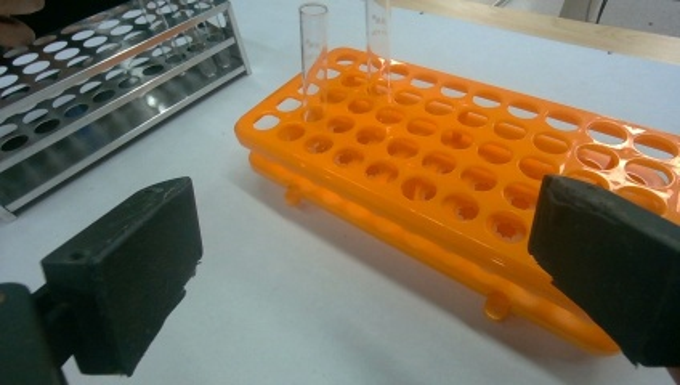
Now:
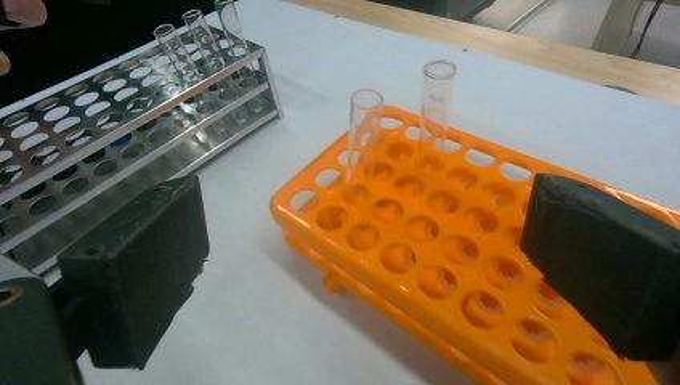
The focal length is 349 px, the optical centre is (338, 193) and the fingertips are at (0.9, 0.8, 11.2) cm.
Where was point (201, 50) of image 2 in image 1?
[169, 4]
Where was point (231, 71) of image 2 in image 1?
[198, 21]
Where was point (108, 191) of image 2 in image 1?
[75, 134]
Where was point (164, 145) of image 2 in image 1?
[133, 91]
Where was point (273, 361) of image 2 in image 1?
[240, 267]
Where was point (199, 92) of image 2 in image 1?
[167, 39]
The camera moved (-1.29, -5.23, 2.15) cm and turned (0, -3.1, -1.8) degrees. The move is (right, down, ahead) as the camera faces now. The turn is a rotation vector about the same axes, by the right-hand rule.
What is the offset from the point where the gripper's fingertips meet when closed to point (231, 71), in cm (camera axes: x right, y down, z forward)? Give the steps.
In image 1: (198, 21)
Lens distortion: small
Corrected for the turn = (198, 21) rotated by (0, 3.1, 1.8) degrees = (225, 20)
Shift in y = 20 - 71 = -51 px
Pixels from centre = 20 - 193 = -173 px
Depth = (focal length · move down - pixels from centre · move ahead) / shift = (349 · (-5.23) - (-173) · 2.15) / (-51) = (-1825.27 - (-371.95)) / (-51) = -1453.32 / (-51) = 28.5 cm
Right of the camera = (x - centre x) · depth / focal length = (231 - 338) · 28.5 / 349 = -8.7 cm
Down from the camera = (y - centre y) · depth / focal length = (71 - 193) · 28.5 / 349 = -10.0 cm
Offset = (right, down, depth) - fingertips = (-8.7, -10.0, 28.5) - (0.9, 0.8, 11.2) = (-9.6, -10.8, 17.3) cm
Is that point where the fingertips would close? no
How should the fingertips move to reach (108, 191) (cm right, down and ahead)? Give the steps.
In image 1: (75, 134)
Lens distortion: small
Corrected for the turn = (75, 134) rotated by (0, 3.1, 1.8) degrees = (105, 129)
Shift in y = 129 - 191 = -62 px
Pixels from centre = 129 - 193 = -64 px
Depth = (focal length · move down - pixels from centre · move ahead) / shift = (349 · (-5.23) - (-64) · 2.15) / (-62) = (-1825.27 - (-137.6)) / (-62) = -1687.67 / (-62) = 27.2 cm
Right of the camera ≈ -18.1 cm
Down from the camera ≈ -0.1 cm
Offset = (right, down, depth) - fingertips = (-18.1, -0.1, 27.2) - (0.9, 0.8, 11.2) = (-19.0, -0.9, 16.0) cm
Is that point where the fingertips would close? no
